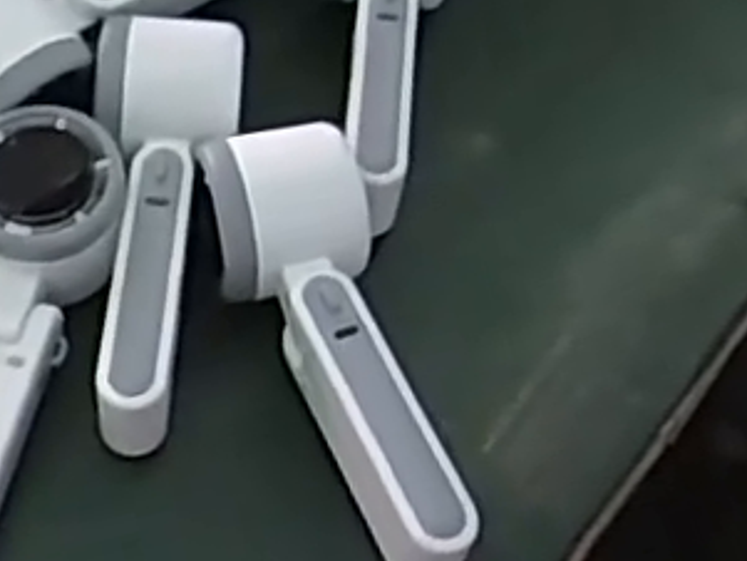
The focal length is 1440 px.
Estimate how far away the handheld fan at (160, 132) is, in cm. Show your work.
Edge pixels: (174, 19), (146, 455)
True span ≈ 15.7 cm
Span in pixels = √((174 − 146)² + (455 − 19)²) = 437 px
Depth = focal length × true span ÷ span in pixels = 1440 × 15.7 ÷ 437 = 51.7 cm
